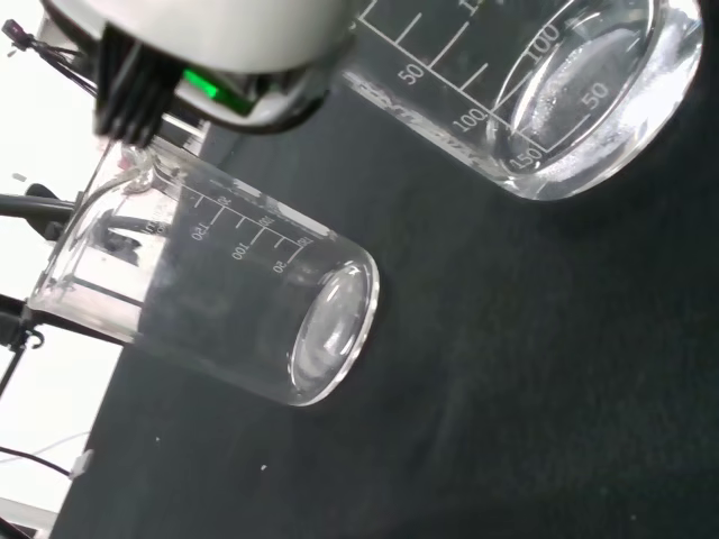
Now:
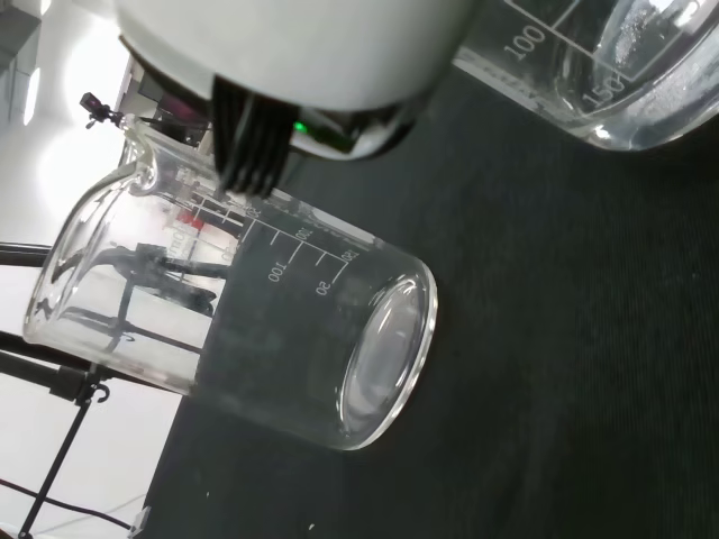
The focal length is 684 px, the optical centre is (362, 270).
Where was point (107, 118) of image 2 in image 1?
[30, 47]
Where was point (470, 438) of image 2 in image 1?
[399, 401]
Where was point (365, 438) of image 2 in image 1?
[313, 397]
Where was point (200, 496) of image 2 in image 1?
[149, 440]
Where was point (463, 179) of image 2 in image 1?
[405, 182]
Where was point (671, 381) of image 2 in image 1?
[544, 368]
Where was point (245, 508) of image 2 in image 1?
[197, 451]
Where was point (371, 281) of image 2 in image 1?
[321, 263]
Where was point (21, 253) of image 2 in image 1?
out of view
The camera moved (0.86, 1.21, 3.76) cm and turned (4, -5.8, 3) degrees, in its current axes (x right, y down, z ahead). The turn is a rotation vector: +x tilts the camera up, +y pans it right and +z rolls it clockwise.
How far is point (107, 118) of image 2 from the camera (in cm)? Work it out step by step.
Match in image 1: (30, 47)
Lens distortion: small
Corrected for the turn = (30, 47) rotated by (-4, 5.8, -3) degrees = (108, 122)
Parallax in y = 122 − 118 = 4 px, too small to triangulate
Estimated depth ≈ 430.2 cm
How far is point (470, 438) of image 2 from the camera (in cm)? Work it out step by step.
Match in image 1: (399, 401)
Lens distortion: small
Corrected for the turn = (399, 401) rotated by (-4, 5.8, -3) degrees = (479, 449)
Parallax in y = 449 − 438 = 11 px
Pixels from centre = 449 − 270 = 179 px
Depth = (focal length × move down − pixels from centre × move ahead) ÷ parallax = (684 × 1.21 − 179 × 3.76) ÷ 11 = (827.64 − 673.04) ÷ 11 = 154.6 ÷ 11 = 14.1 cm
